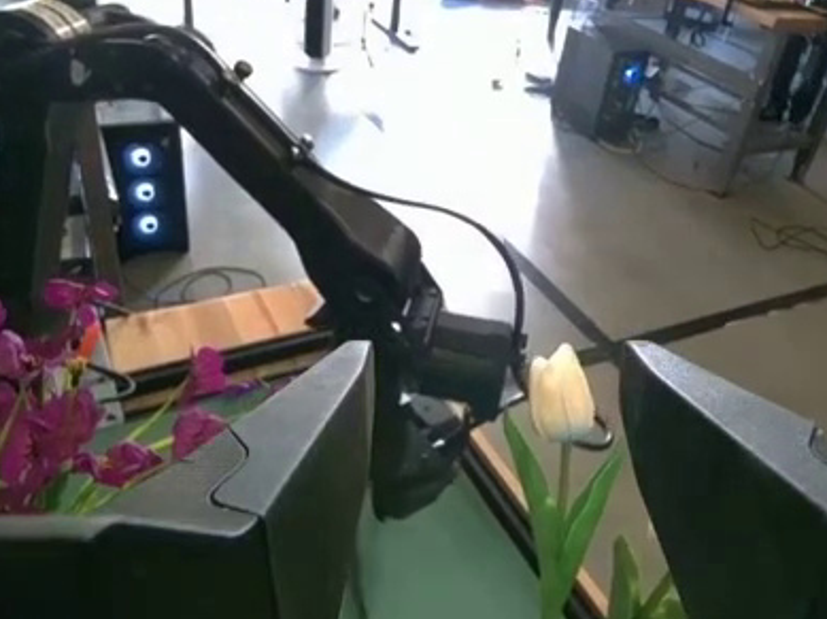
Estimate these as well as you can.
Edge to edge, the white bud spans 30 millimetres.
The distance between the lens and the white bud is 346 millimetres.
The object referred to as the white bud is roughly 44 millimetres long.
